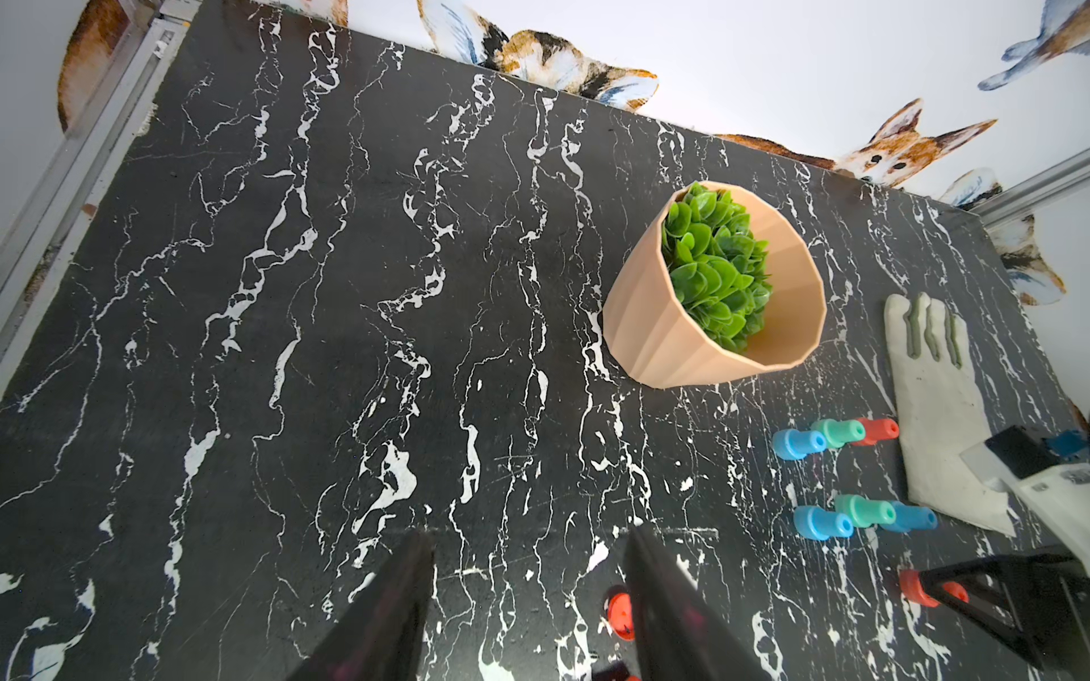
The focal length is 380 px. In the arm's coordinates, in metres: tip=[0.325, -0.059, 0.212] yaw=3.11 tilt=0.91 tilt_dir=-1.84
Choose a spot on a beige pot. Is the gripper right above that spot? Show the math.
Beige pot: at (660, 346)
Going straight down, the gripper lands at: (453, 521)
Gap right in the picture ≈ 0.127 m
Gap up in the picture ≈ 0.106 m
Picture right, in the arm's axes = (cos(yaw), sin(yaw)) = (cos(3.11), sin(3.11)) = (-1.000, 0.032)
Picture up, in the arm's axes = (-sin(yaw), cos(yaw)) = (-0.032, -1.000)
Move = gap right * picture right + gap up * picture up = 0.127 * (-1.000, 0.032) + 0.106 * (-0.032, -1.000) = (-0.130, -0.102) m
Goal = tip + move = (0.325, -0.059) + (-0.130, -0.102) = (0.195, -0.161) m
Distance to move = sqrt((-0.130)^2 + (-0.102)^2) = 0.165 m
Lined up (within 0.02 m)? 0.165 >= 0.02, so no
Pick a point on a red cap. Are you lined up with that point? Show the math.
Red cap: at (880, 429)
Going straight down, the gripper lands at: (453, 521)
Gap right in the picture ≈ 0.392 m
Gap up in the picture ≈ 0.071 m
Picture right, in the arm's axes = (cos(yaw), sin(yaw)) = (cos(3.11), sin(3.11)) = (-1.000, 0.032)
Picture up, in the arm's axes = (-sin(yaw), cos(yaw)) = (-0.032, -1.000)
Move = gap right * picture right + gap up * picture up = 0.392 * (-1.000, 0.032) + 0.071 * (-0.032, -1.000) = (-0.394, -0.058) m
Goal = tip + move = (0.325, -0.059) + (-0.394, -0.058) = (-0.069, -0.117) m
Distance to move = sqrt((-0.394)^2 + (-0.058)^2) = 0.398 m
Lined up (within 0.02 m)? 0.398 >= 0.02, so no
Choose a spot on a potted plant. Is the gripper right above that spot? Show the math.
Potted plant: at (713, 313)
Going straight down, the gripper lands at: (453, 521)
Gap right in the picture ≈ 0.148 m
Gap up in the picture ≈ 0.119 m
Picture right, in the arm's axes = (cos(yaw), sin(yaw)) = (cos(3.11), sin(3.11)) = (-1.000, 0.032)
Picture up, in the arm's axes = (-sin(yaw), cos(yaw)) = (-0.032, -1.000)
Move = gap right * picture right + gap up * picture up = 0.148 * (-1.000, 0.032) + 0.119 * (-0.032, -1.000) = (-0.152, -0.114) m
Goal = tip + move = (0.325, -0.059) + (-0.152, -0.114) = (0.173, -0.173) m
Distance to move = sqrt((-0.152)^2 + (-0.114)^2) = 0.190 m
Lined up (within 0.02 m)? 0.190 >= 0.02, so no
